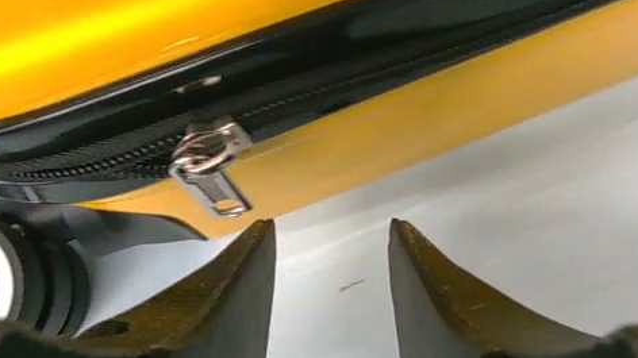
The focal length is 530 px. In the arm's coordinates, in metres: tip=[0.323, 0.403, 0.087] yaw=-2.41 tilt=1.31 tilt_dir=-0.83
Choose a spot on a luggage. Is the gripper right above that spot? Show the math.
Luggage: pixel (212, 39)
Spot straight below the gripper: (340, 285)
Offset right in the picture ≈ -0.016 m
Offset up in the picture ≈ 0.015 m
Picture right, in the arm's axes = (cos(yaw), sin(yaw)) = (cos(-2.41), sin(-2.41)) = (-0.744, -0.668)
Picture up, in the arm's axes = (-sin(yaw), cos(yaw)) = (0.668, -0.744)
Move = offset right × picture right + offset up × picture up = -0.016 × (-0.744, -0.668) + 0.015 × (0.668, -0.744) = (0.022, 0.000) m
New position = tip + move = (0.323, 0.403) + (0.022, 0.000) = (0.345, 0.403) m
Distance to move = √(0.022² + 0.000²) = 0.022 m
Lined up (within 0.02 m)? 0.022 ≥ 0.02, so no
